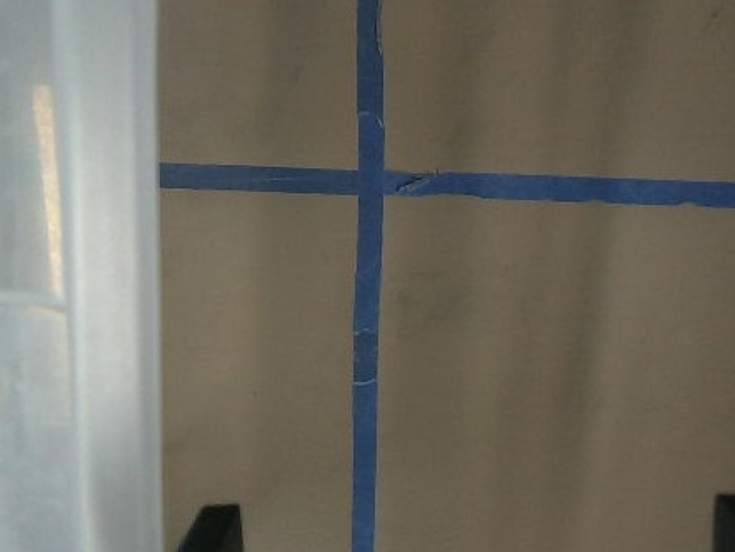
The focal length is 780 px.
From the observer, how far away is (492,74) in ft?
0.923

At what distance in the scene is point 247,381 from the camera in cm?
32.8

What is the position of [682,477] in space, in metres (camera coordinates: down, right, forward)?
(0.085, 0.133, 0.325)

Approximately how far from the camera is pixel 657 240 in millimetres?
295

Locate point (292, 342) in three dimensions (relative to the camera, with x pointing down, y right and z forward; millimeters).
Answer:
(27, -30, 321)

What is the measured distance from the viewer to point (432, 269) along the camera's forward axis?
1.005ft

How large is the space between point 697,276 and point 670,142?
55mm

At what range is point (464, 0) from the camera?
27.4 cm

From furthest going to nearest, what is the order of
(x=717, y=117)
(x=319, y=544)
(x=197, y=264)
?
(x=319, y=544), (x=197, y=264), (x=717, y=117)

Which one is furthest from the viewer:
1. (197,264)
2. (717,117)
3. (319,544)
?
(319,544)

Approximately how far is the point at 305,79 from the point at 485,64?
2.64 inches

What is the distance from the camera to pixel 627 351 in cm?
31.0

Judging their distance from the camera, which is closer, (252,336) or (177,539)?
(252,336)

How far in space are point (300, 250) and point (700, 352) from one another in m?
0.166

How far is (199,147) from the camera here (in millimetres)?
299

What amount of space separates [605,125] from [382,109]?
0.084 metres

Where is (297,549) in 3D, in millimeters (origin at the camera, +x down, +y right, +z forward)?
(120, -31, 351)

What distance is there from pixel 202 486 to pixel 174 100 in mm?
165

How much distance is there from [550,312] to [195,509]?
0.176 m

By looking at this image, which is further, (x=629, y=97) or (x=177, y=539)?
(x=177, y=539)

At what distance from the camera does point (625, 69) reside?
27.6 centimetres

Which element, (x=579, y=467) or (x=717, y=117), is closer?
(x=717, y=117)

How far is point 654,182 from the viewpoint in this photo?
11.34 inches
